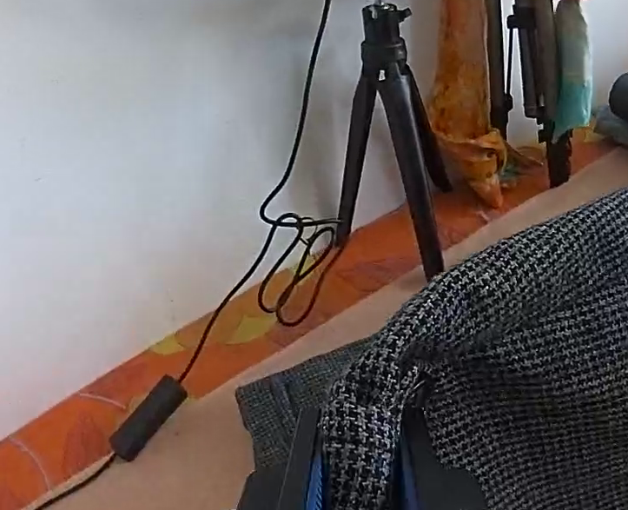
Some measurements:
Operator: Please report the distance between the lens and point <105, 254>. (Unit: centimetres)
Robot: 37.6
Operator: Please report the distance between the lens and point <9, 390>. (Unit: centimetres)
Robot: 38.1
Operator: Please report the distance between the lens and point <99, 278>. (Unit: centimetres)
Robot: 38.2
Operator: Please report the distance between the lens and point <599, 334>. (Unit: centimetres)
Robot: 12.0
Operator: Please report the distance between the lens and point <592, 301>. (Unit: centimetres)
Robot: 12.3
Operator: Please report the distance between the lens and point <82, 322>. (Unit: centimetres)
Robot: 39.1
Operator: Next, the distance between point <497, 220> and point <82, 322>. (Unit: centimetres)
Robot: 34.8
Operator: Is point <497, 220> less than 110 cm out from the lens? Answer yes or no.
Robot: Yes.
